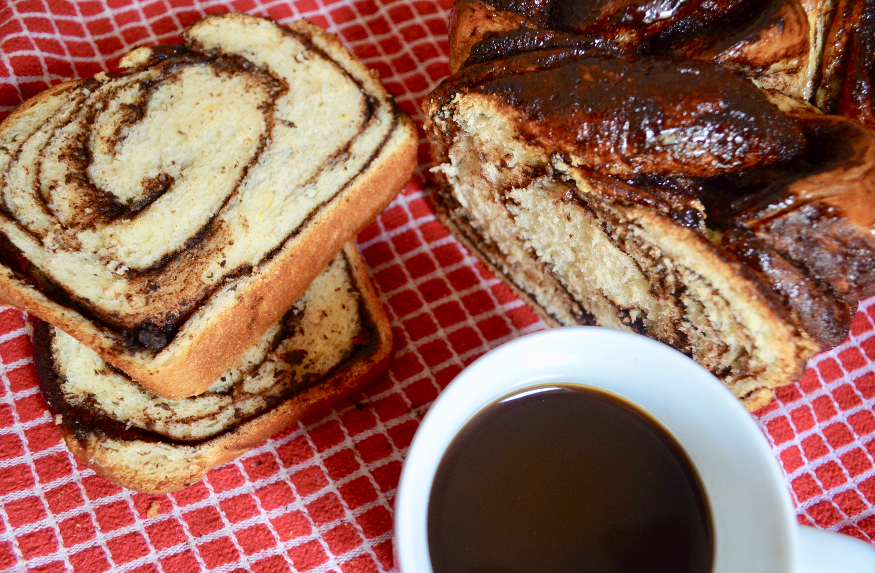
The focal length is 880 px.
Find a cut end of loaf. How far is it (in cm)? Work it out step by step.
Pixel: (610, 256)
Endpoints: (431, 128), (799, 374)
Size in pixels = sqrt((799 - 431)^2 + (374 - 128)^2) = 443 px
Physical size ≈ 11.3 cm
Depth = focal length * physical size / size in pixels = 880 * 11.3 / 443 = 22.4 cm
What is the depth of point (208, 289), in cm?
23.2
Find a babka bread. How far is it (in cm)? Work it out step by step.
Pixel: (233, 402)
Endpoints: (66, 438), (388, 331)
Size in pixels = sqrt((388 - 66)^2 + (438 - 331)^2) = 339 px
Physical size ≈ 9.3 cm
Depth = focal length * physical size / size in pixels = 880 * 9.3 / 339 = 24.1 cm
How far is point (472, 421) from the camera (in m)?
0.20
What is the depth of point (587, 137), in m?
0.20
